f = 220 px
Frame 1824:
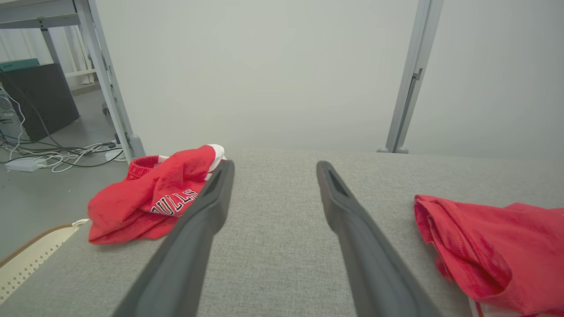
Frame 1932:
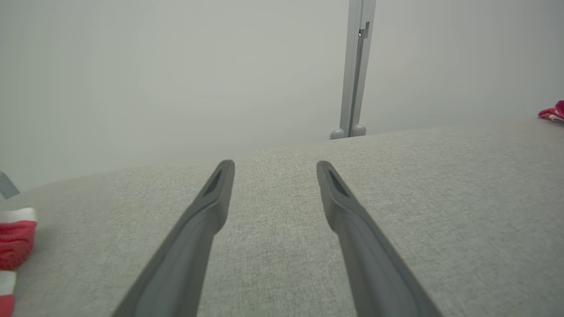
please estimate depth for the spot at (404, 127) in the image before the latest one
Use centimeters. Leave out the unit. 72.1
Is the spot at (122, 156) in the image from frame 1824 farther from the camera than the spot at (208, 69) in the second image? yep
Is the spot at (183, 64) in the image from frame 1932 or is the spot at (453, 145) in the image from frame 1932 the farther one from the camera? spot at (183, 64) in the image from frame 1932
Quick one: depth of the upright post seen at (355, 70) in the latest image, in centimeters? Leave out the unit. 53.8
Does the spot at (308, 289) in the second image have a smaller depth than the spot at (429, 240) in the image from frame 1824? yep
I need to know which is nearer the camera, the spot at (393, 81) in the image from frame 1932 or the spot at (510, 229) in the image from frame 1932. spot at (510, 229) in the image from frame 1932
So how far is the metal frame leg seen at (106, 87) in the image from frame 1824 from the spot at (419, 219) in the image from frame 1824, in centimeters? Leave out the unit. 112.6
